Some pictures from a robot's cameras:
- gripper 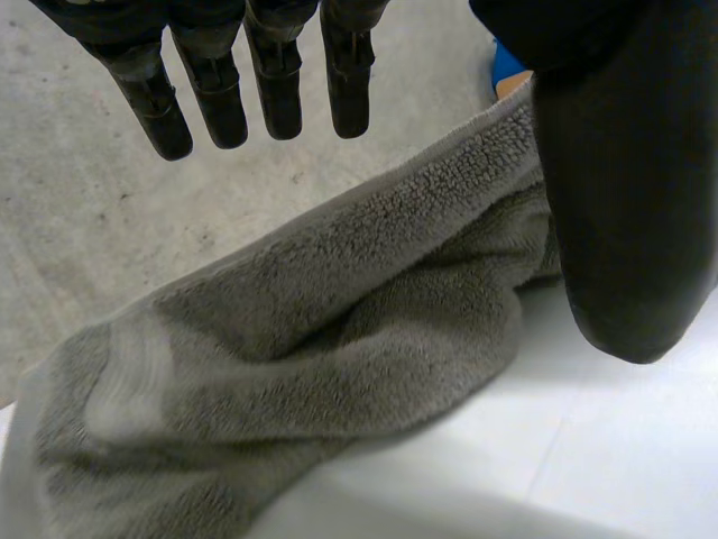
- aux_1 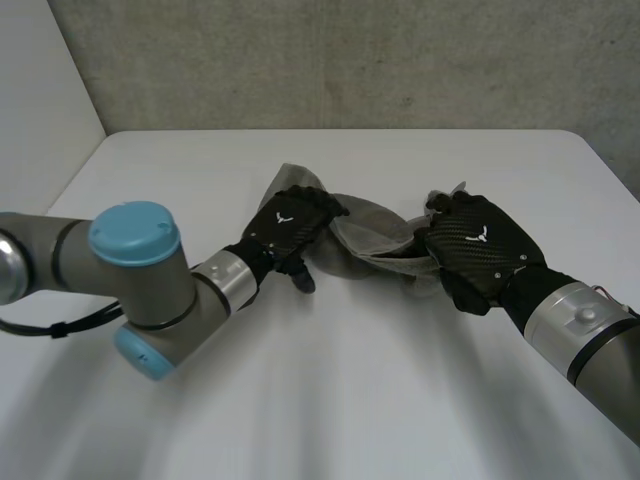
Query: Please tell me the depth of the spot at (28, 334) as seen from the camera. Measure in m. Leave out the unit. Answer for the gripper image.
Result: 0.488
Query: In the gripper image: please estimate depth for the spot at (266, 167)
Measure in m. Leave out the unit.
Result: 0.724
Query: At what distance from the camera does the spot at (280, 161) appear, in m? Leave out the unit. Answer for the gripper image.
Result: 0.745
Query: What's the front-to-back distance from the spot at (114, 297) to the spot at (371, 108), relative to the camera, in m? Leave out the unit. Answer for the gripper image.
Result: 0.361
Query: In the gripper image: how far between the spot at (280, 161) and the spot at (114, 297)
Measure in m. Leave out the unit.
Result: 0.340
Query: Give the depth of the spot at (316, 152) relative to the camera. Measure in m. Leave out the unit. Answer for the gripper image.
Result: 0.804
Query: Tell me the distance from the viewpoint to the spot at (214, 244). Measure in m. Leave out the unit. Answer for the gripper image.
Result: 0.652
